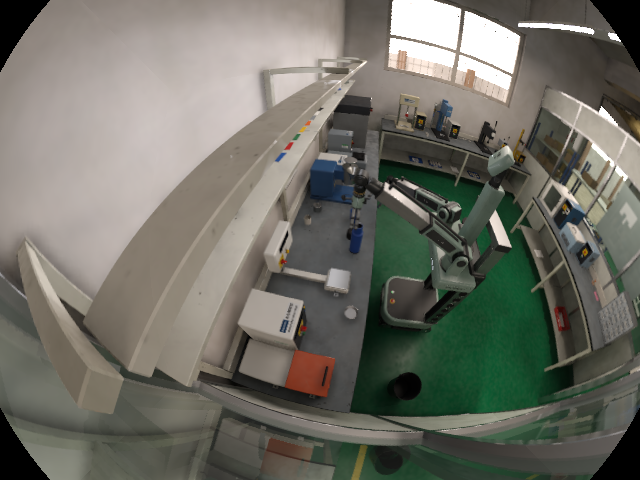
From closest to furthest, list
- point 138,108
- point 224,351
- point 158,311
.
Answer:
point 158,311
point 138,108
point 224,351

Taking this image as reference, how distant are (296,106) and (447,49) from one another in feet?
13.80

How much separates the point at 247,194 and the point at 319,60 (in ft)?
6.94

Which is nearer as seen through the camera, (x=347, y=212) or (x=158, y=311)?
(x=158, y=311)

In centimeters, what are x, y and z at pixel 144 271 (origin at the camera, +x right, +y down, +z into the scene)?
(-13.2, 2.4, 12.6)

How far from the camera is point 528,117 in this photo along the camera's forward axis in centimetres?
238.7

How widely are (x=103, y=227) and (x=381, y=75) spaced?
4187mm

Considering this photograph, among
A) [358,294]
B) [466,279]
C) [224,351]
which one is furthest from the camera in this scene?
[358,294]

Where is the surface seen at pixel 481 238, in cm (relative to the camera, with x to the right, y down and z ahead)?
(244.3, -2.3, 266.5)

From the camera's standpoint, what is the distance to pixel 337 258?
1504 mm

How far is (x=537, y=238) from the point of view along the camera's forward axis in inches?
94.37

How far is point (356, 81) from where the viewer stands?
3148mm

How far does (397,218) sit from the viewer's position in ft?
9.55

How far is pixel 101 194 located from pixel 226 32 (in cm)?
70.5

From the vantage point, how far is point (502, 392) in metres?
1.29

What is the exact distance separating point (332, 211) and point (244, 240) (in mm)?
1311

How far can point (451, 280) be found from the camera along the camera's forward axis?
3.487 ft

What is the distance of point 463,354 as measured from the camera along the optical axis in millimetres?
1664

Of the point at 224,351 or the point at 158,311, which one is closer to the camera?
the point at 158,311

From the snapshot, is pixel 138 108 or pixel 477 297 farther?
pixel 477 297

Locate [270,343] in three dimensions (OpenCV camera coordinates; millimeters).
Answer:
(-265, 555, 1057)

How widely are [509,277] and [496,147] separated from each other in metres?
2.77

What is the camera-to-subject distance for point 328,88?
49.7 cm
